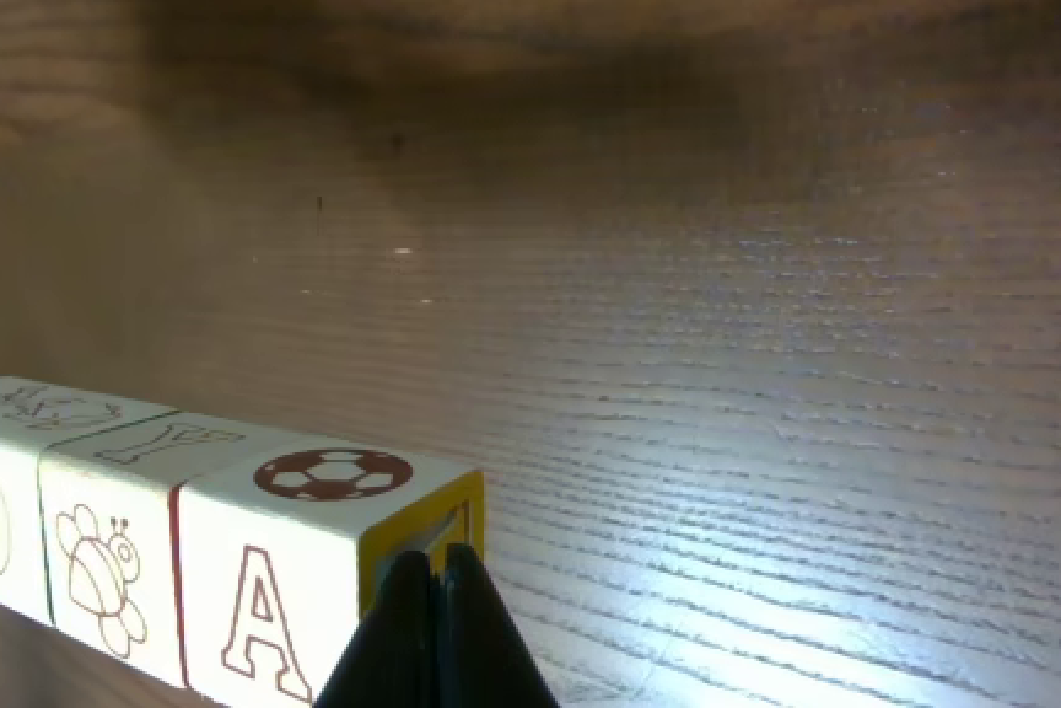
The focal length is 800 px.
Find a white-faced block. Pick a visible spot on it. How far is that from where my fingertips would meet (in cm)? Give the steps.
Where the fingertips would meet: at (416, 614), depth ≈ 9.5 cm
White-faced block: at (303, 519), depth ≈ 9.8 cm
Ahead = object depth - fingertip depth = 9.8 - 9.5 = 0.3 cm
Right of the fingertips ≈ -1.4 cm
Down from the fingertips ≈ -1.0 cm
Distance = √(ahead² + right² + down²) = √(0.3² + (-1.4)² + (-1.0)²) = 1.7 cm
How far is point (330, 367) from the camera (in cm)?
27.5
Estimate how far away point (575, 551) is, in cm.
23.0
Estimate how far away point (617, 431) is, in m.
0.22
